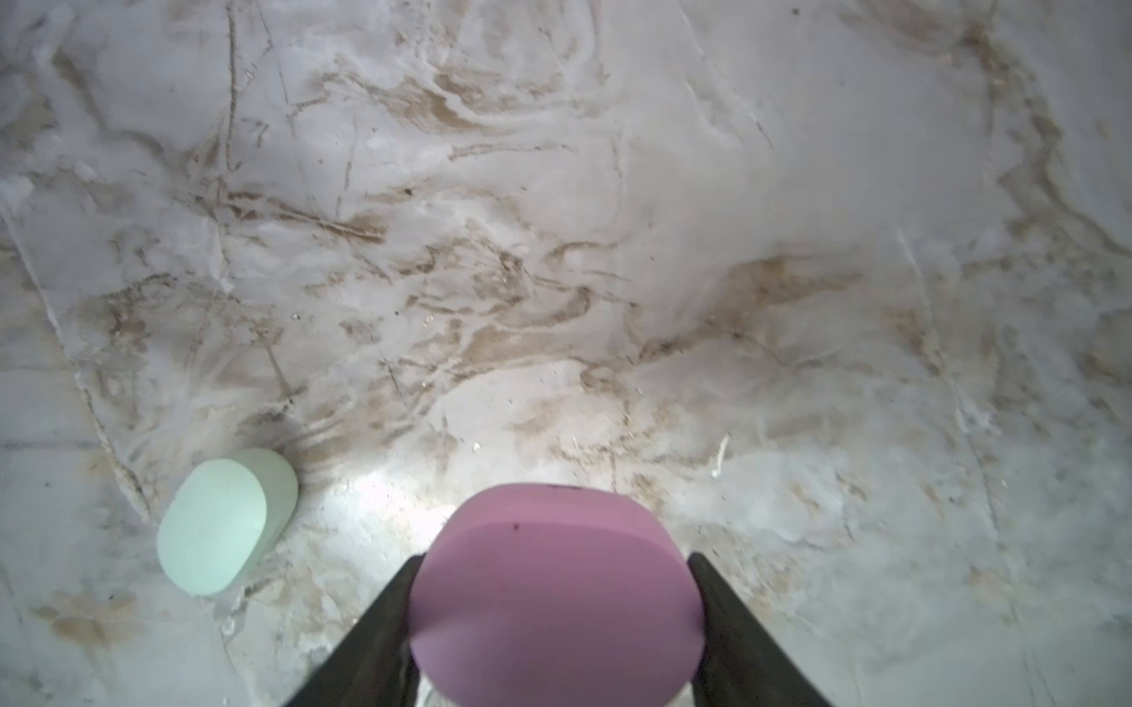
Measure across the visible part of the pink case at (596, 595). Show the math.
True size: about 5.7 cm
Edges: (410, 595), (699, 595)
Size in pixels = 699 - 410 = 289 px
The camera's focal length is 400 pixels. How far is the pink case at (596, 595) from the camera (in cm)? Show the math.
Depth = focal length * true size / size in pixels = 400 * 5.7 / 289 = 7.9 cm
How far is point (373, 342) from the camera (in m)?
0.186
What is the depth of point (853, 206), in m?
0.170
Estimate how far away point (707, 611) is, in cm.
7.8
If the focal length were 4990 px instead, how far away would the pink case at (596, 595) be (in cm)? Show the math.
Depth = focal length * true size / size in pixels = 4990 * 5.7 / 289 = 98.4 cm
